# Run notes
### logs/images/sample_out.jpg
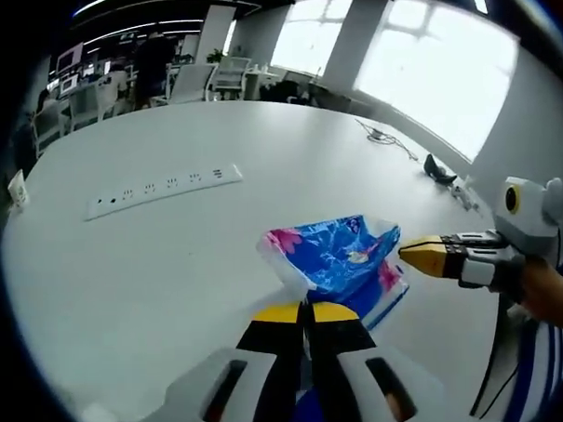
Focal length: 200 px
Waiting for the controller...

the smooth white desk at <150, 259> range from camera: 19.4 centimetres
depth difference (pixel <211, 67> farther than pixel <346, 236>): 125.3 centimetres
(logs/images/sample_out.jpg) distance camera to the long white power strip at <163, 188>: 28.5 centimetres
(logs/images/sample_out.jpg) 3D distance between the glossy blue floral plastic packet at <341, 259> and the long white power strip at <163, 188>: 29.2 centimetres
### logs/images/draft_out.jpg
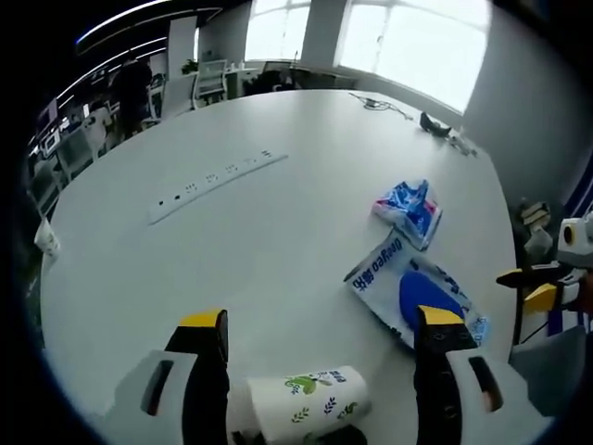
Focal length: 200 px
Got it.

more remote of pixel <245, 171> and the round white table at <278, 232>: Pixel <245, 171>
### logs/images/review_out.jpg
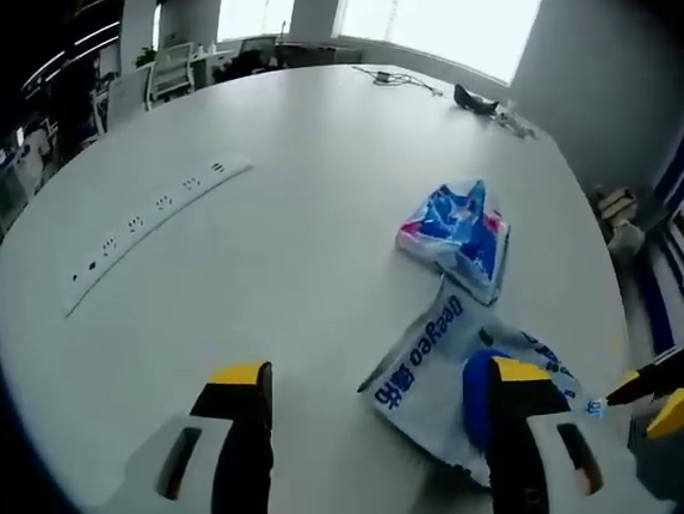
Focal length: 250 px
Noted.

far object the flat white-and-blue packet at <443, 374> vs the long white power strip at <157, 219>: The long white power strip
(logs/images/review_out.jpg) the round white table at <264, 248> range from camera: 21.1 centimetres
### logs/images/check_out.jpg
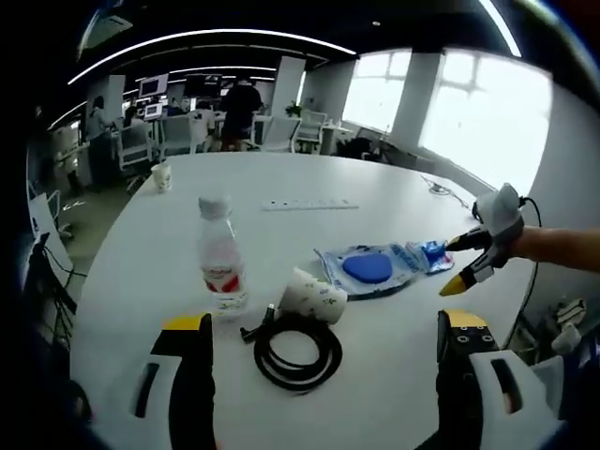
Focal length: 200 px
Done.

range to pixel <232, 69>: 400.2 centimetres
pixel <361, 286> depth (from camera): 33.7 centimetres
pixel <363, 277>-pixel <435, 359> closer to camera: Pixel <435, 359>
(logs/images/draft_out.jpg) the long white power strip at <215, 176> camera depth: 31.7 centimetres
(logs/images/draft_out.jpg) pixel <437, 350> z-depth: 6.1 centimetres
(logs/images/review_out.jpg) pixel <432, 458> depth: 11.3 centimetres
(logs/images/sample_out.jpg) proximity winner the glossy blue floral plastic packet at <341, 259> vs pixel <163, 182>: The glossy blue floral plastic packet at <341, 259>
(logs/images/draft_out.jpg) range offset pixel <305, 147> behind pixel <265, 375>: 27.6 centimetres
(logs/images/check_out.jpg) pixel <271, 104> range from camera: 462.8 centimetres
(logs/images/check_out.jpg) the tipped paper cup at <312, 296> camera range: 24.1 centimetres
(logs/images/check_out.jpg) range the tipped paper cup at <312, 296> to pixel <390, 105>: 370.3 centimetres
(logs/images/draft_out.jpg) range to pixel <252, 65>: 244.0 centimetres
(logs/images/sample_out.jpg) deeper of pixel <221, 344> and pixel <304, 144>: Pixel <304, 144>
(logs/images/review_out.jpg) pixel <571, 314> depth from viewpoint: 19.1 centimetres
